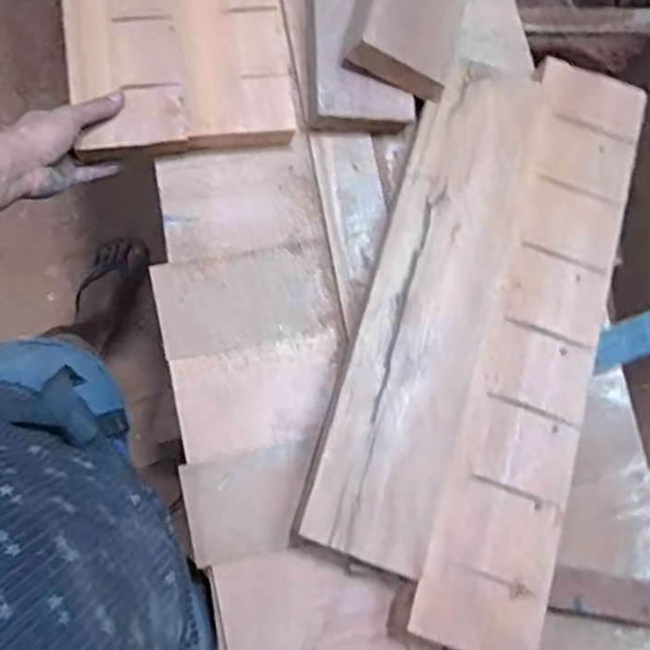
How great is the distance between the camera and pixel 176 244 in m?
0.685

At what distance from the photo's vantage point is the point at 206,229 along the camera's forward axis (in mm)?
696

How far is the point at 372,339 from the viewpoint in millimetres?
662

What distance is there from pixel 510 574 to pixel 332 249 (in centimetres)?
33.2

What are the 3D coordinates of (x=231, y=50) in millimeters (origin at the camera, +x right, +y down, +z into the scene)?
(-95, -279, 670)

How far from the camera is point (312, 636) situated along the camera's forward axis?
2.261ft

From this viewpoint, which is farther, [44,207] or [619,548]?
[44,207]

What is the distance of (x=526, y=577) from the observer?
2.161 feet

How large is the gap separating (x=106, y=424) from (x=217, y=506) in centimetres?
13.2

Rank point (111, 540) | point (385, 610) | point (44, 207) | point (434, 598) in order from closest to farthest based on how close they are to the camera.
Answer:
point (111, 540), point (434, 598), point (385, 610), point (44, 207)

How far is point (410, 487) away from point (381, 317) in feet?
0.501

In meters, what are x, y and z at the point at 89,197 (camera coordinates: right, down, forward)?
(-0.505, -0.271, 1.414)

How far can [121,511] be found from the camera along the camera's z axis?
0.439 meters

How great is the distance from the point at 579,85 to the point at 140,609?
2.172 ft

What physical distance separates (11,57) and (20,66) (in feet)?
0.093

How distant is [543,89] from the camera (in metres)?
0.751

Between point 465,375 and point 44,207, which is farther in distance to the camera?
point 44,207

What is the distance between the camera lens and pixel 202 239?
69.4cm

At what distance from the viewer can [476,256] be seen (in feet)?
2.276

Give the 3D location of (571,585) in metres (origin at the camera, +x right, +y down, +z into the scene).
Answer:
(0.224, 0.237, 0.721)

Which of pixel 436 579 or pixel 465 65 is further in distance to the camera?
pixel 465 65

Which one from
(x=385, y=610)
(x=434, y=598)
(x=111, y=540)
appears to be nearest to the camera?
(x=111, y=540)

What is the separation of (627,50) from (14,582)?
1313mm
